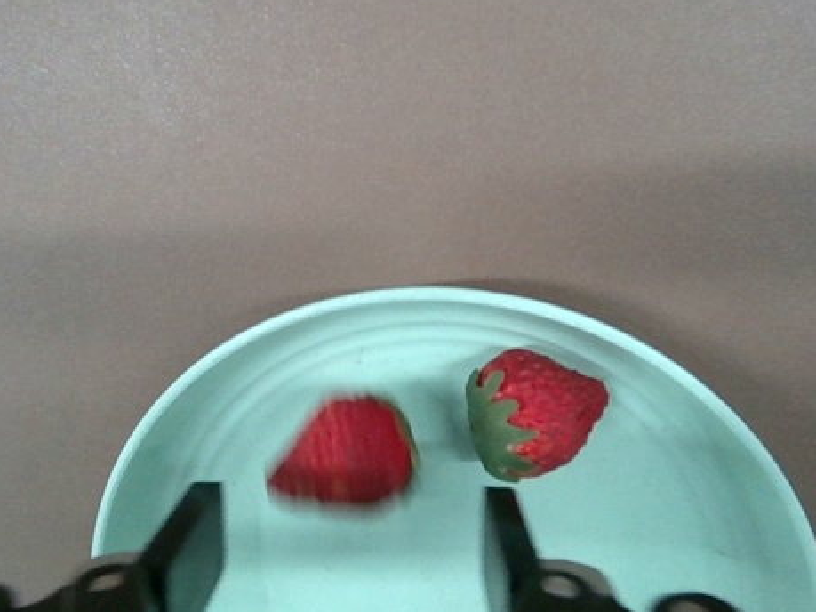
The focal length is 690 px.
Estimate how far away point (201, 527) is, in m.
0.141
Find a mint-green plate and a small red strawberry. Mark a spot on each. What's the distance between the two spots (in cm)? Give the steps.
Mint-green plate: at (331, 609), depth ~ 21.4 cm
Small red strawberry: at (534, 408), depth ~ 16.1 cm
Offset in the image plane ~ 8.9 cm
Depth offset = 21.4 - 16.1 = 5.3 cm
Distance = sqrt(offset in the image plane**2 + depth offset**2) = sqrt(8.9**2 + 5.3**2) = 10.4 cm
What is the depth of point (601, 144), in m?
0.174
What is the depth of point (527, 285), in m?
0.185
